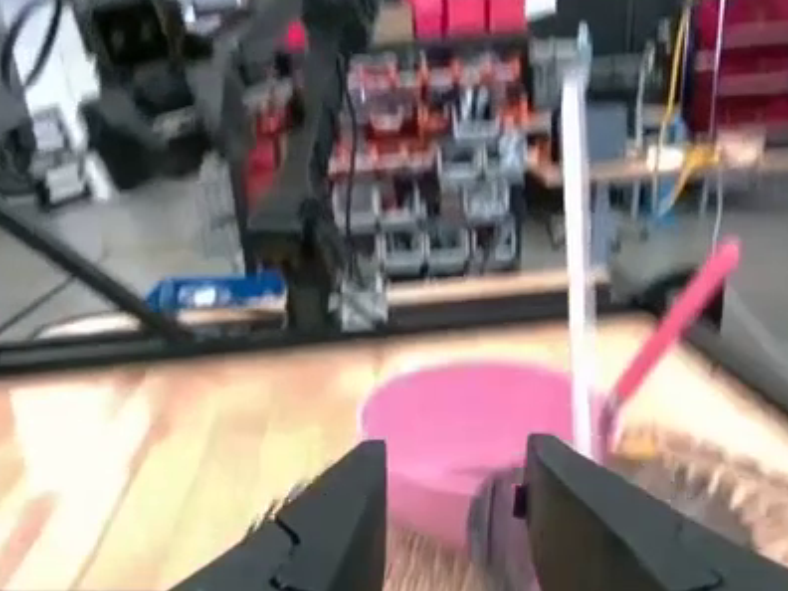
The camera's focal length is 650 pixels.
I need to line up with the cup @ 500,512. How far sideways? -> right: 2.9 cm
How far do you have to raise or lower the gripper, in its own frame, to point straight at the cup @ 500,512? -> down: 7.7 cm
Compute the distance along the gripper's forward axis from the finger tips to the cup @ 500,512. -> 9.7 cm
